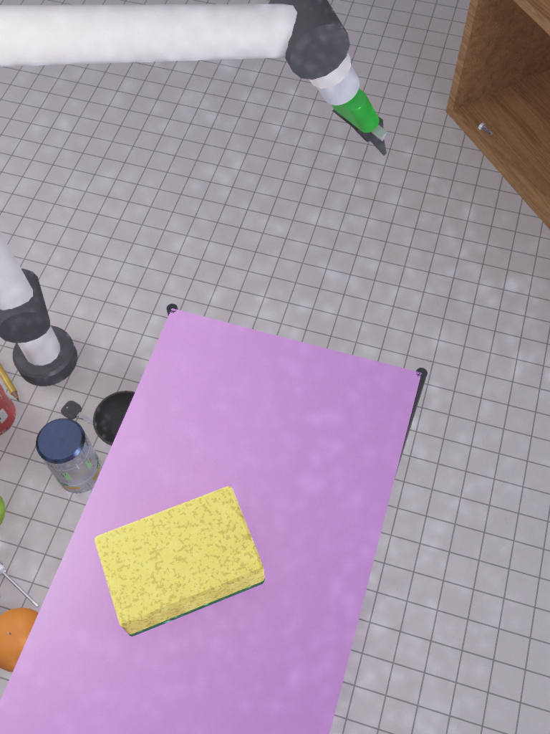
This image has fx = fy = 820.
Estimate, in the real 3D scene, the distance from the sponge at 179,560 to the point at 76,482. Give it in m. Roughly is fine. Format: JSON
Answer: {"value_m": 0.66}
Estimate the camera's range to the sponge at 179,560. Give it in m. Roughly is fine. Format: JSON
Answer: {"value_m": 0.52}
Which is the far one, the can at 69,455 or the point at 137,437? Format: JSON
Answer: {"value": "can at 69,455"}
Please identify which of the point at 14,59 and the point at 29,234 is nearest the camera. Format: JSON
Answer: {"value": "point at 14,59"}
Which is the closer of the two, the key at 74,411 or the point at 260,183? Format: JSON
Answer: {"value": "key at 74,411"}
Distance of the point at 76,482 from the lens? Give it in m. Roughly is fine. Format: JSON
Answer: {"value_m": 1.14}
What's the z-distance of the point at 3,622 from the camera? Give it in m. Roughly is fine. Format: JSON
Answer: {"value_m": 1.03}
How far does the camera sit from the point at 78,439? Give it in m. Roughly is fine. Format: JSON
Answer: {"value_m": 1.09}
